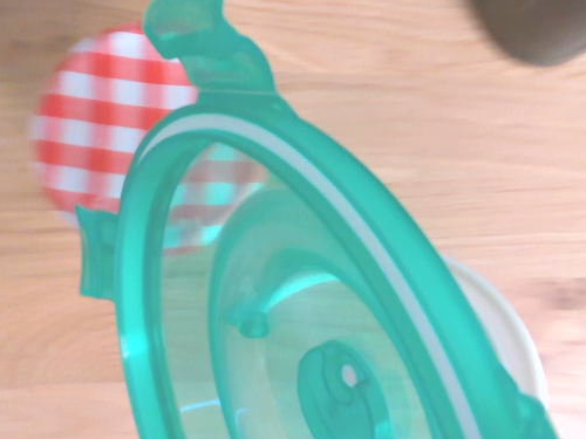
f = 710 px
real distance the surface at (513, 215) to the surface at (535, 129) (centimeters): 4.5
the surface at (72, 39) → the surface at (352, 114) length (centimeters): 13.6
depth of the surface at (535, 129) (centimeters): 35.6
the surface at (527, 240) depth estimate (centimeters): 35.9
